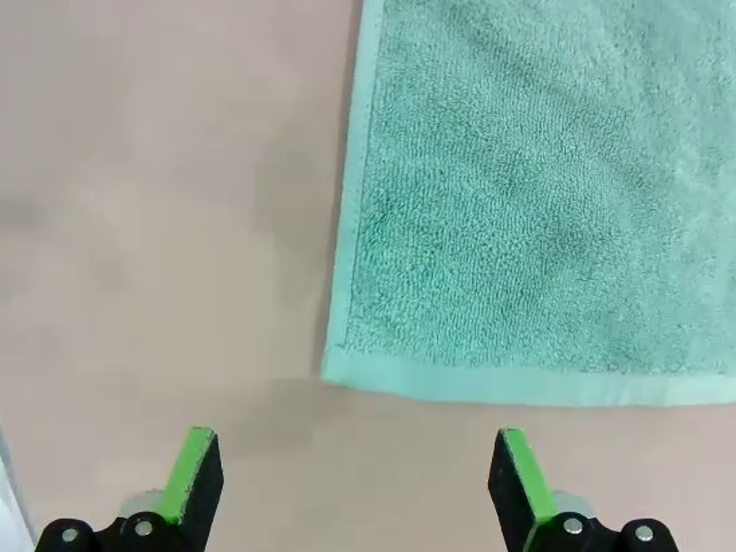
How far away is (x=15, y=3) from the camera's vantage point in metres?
0.140

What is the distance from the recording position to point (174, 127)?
16.5 centimetres

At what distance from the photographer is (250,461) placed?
0.204 m

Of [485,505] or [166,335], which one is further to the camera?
[485,505]

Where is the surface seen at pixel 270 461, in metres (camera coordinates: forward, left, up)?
(0.205, 0.044, -0.083)

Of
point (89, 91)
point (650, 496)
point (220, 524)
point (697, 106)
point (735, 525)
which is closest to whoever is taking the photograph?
point (89, 91)

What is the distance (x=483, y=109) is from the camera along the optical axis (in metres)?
0.174

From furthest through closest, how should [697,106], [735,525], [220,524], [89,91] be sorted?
[735,525], [220,524], [697,106], [89,91]

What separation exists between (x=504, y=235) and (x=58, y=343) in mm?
194

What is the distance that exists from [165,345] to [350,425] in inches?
3.37

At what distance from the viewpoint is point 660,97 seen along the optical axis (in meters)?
0.178

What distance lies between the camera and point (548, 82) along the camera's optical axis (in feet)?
0.569

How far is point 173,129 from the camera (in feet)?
0.541

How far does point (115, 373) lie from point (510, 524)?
0.166 meters

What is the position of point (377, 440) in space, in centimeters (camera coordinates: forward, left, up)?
(20.7, -0.4, -7.2)

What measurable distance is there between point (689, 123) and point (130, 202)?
0.796ft

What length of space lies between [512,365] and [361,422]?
70 millimetres

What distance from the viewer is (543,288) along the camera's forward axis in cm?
19.5

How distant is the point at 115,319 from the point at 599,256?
0.205 m

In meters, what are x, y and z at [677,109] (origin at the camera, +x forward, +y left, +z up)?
(0.180, -0.140, 0.077)

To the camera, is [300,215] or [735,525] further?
[735,525]

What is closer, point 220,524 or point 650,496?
point 220,524

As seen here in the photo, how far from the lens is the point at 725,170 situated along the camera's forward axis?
0.190 metres
